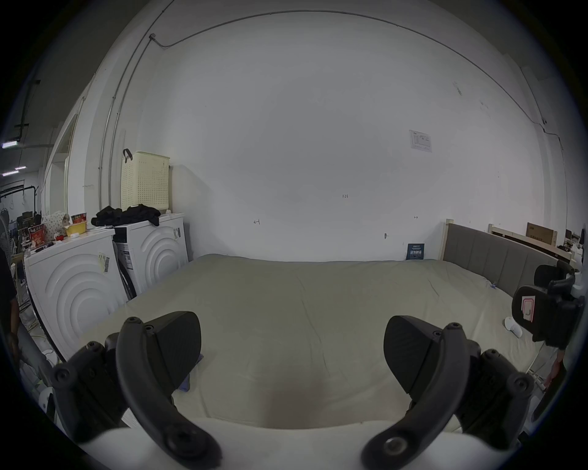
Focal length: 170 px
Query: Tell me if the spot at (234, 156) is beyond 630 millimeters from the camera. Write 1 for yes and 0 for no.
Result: 1
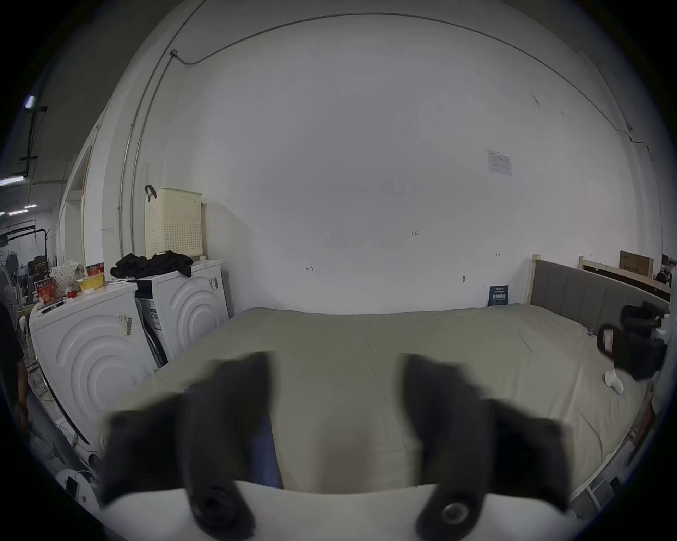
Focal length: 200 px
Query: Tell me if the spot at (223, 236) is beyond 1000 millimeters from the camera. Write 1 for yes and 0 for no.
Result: 1
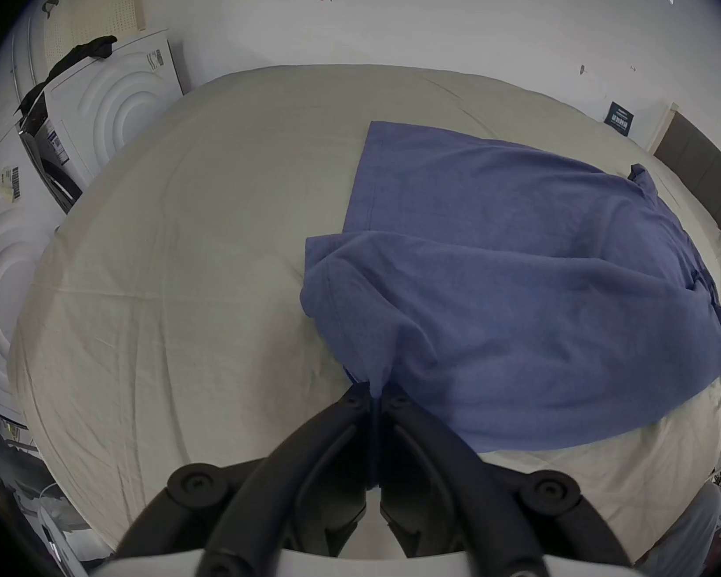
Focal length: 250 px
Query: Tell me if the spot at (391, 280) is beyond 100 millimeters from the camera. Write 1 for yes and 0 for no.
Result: 1
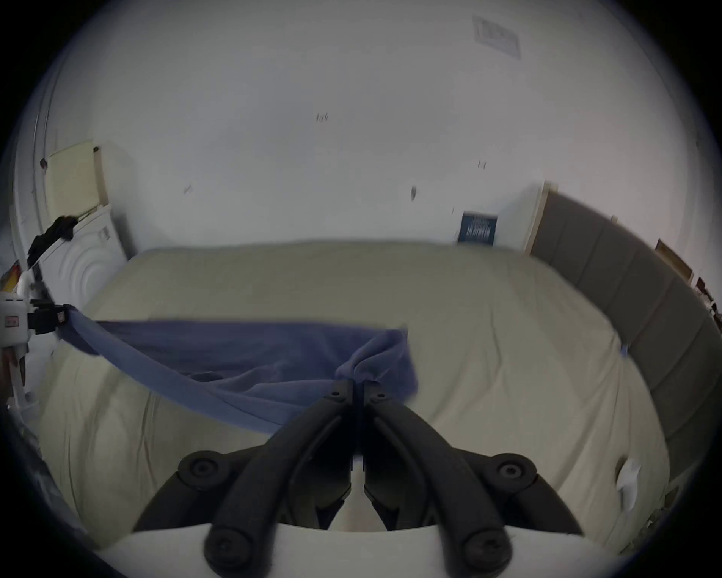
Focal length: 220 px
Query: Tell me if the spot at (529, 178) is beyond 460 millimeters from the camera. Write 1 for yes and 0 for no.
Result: 1
